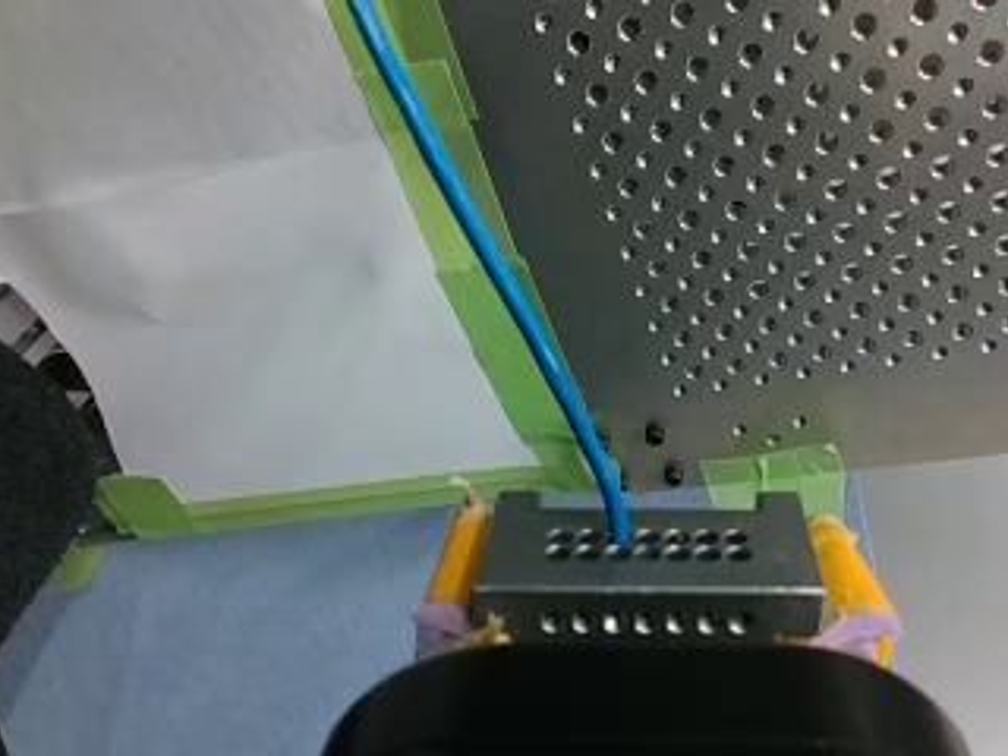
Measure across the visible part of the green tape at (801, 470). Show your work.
Actual size ≈ 7.1 cm
Opposite edges: (707, 481), (845, 481)
Apparent size = 845 - 707 = 138 px
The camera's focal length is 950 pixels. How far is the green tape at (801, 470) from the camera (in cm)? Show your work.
Depth = focal length * actual size / apparent size = 950 * 7.1 / 138 = 48.9 cm
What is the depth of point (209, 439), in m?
0.548
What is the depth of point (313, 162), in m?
0.405
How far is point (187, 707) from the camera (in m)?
0.698
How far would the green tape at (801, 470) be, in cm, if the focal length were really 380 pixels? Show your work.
Depth = focal length * actual size / apparent size = 380 * 7.1 / 138 = 19.6 cm
